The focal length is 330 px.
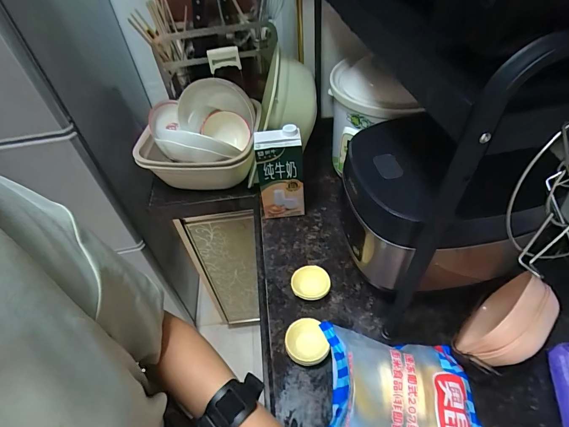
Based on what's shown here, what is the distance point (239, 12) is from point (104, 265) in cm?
77.2

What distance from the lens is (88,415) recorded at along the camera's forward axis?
0.580 ft

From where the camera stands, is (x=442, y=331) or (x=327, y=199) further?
(x=327, y=199)

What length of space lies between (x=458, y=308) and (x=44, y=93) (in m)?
0.850

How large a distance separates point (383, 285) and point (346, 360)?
133 millimetres

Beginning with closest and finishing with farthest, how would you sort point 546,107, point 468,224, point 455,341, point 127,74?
point 546,107
point 468,224
point 455,341
point 127,74

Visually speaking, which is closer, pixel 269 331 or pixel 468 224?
pixel 468 224

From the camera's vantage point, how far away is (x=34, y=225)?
212mm

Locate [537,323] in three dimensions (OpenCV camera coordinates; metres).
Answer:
(0.319, 0.139, 0.412)

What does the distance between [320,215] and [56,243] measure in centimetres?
54.2

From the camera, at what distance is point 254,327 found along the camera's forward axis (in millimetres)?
1319

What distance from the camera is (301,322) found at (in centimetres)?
53.8

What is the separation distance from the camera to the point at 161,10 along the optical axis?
0.836 meters

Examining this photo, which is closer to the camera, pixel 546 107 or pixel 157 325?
pixel 546 107

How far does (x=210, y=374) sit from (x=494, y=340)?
0.349 m

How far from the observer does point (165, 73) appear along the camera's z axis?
88.4cm

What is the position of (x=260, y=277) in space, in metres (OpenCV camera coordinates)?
(-0.045, 0.122, 0.620)

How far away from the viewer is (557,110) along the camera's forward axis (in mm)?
253

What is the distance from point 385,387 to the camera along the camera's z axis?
1.400 feet

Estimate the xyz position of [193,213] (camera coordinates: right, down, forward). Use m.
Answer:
(-0.223, 0.000, 0.802)

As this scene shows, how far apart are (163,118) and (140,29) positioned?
0.231 metres

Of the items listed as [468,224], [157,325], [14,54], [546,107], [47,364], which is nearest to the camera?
[47,364]

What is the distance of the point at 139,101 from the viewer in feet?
3.695
